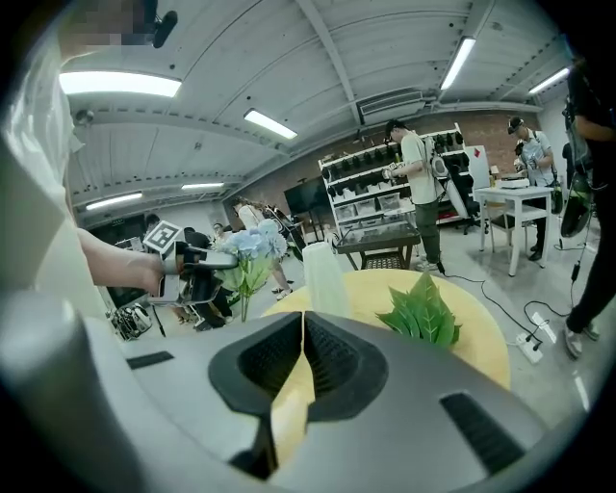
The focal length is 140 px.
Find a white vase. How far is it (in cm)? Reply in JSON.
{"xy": [321, 268], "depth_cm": 22.8}
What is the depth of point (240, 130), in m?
2.235
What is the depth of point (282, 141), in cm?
319.0
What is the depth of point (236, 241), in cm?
28.3
